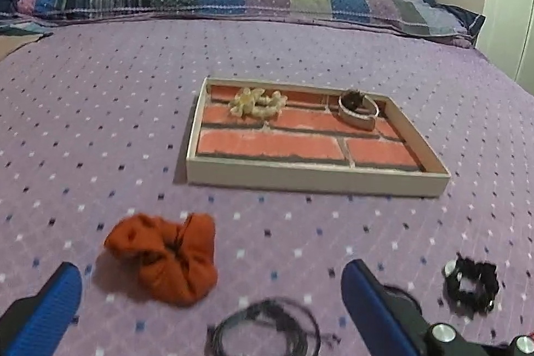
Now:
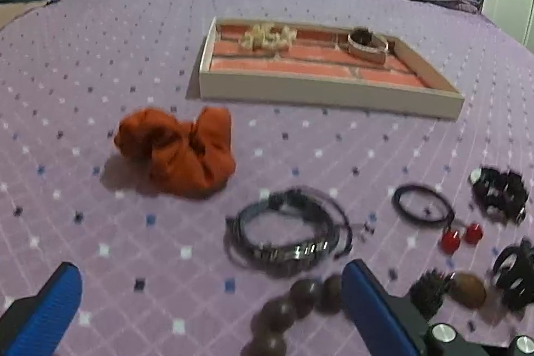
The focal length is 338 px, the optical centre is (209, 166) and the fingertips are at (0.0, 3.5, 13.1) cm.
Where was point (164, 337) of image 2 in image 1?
out of view
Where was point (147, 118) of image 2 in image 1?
[134, 239]
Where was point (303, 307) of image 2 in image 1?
out of view
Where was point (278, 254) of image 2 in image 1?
out of view
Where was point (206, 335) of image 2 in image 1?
out of view
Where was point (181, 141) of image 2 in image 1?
[166, 259]
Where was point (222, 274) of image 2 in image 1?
out of view
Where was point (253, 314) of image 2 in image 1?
out of view
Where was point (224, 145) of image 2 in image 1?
[207, 259]
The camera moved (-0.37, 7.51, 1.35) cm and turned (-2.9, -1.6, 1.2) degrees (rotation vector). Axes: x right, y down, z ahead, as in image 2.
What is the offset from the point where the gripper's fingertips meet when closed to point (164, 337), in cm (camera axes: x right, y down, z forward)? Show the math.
Match in image 1: out of view, so can't triangulate
Depth by eye: about 16.4 cm
Right of the camera: about -2.4 cm
Down from the camera: about 9.2 cm
From the fingertips = (right, down, depth) - fingertips = (-2.4, 9.2, 16.4) - (0.0, 3.5, 13.1) = (-2.4, 5.7, 3.3) cm
Between the fingers? no
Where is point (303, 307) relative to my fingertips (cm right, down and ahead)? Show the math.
Match in image 1: out of view, so can't triangulate
Depth by eye: about 16.9 cm
Right of the camera: about 5.2 cm
Down from the camera: about 7.8 cm
From the fingertips = (right, down, depth) - fingertips = (5.2, 7.8, 16.9) - (0.0, 3.5, 13.1) = (5.2, 4.3, 3.8) cm
Between the fingers? no
